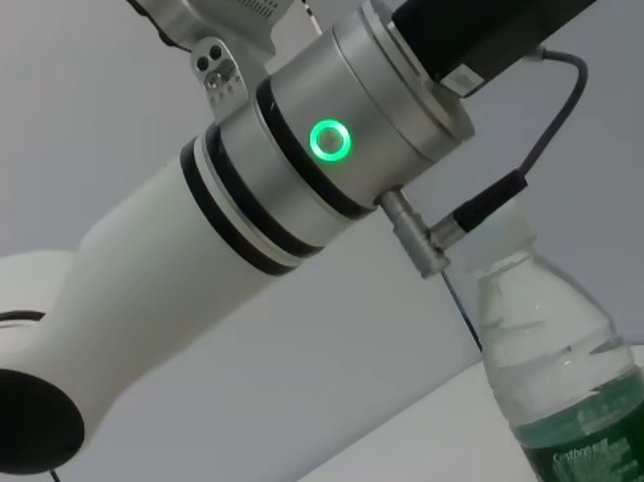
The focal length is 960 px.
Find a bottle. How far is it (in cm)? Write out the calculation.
Pixel: (568, 385)
Endpoints: (518, 443), (643, 380)
Span in pixels = √((643 - 518)² + (443 - 380)²) = 140 px
Physical span ≈ 5.7 cm
Depth = focal length · physical span / span in pixels = 960 · 5.7 / 140 = 39.1 cm
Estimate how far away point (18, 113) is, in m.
0.816
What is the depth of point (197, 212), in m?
0.349
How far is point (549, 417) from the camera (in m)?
0.392
